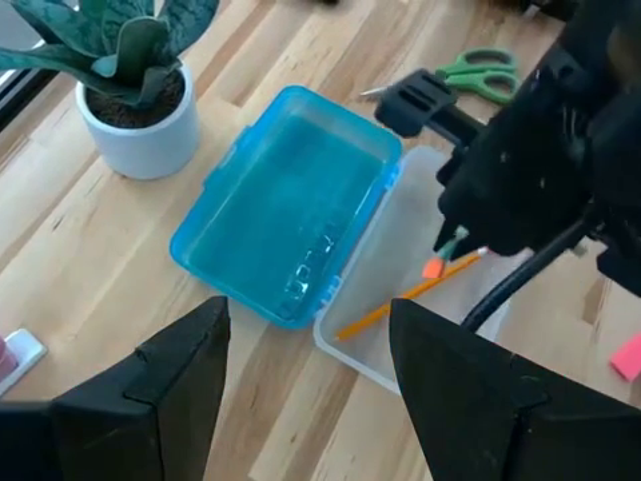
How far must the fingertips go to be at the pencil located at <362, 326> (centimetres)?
27.7 centimetres
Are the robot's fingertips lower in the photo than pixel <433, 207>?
yes
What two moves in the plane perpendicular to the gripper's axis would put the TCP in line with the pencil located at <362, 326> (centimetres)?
right by 6.2 centimetres, then down by 13.9 centimetres
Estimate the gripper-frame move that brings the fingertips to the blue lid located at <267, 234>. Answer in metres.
left by 0.021 metres, then down by 0.072 metres, then forward by 0.281 metres
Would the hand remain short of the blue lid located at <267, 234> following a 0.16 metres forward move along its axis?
yes
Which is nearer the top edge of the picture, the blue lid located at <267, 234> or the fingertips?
the blue lid located at <267, 234>
